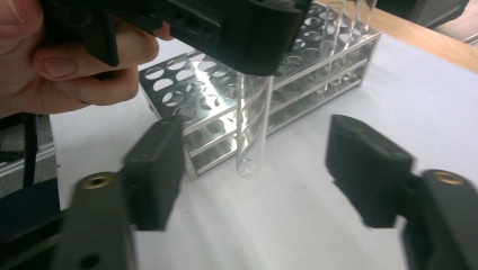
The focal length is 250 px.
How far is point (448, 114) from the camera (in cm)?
27.4
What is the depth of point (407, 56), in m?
0.347
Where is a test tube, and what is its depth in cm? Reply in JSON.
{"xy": [256, 129], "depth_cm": 11.6}
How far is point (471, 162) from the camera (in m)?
0.234
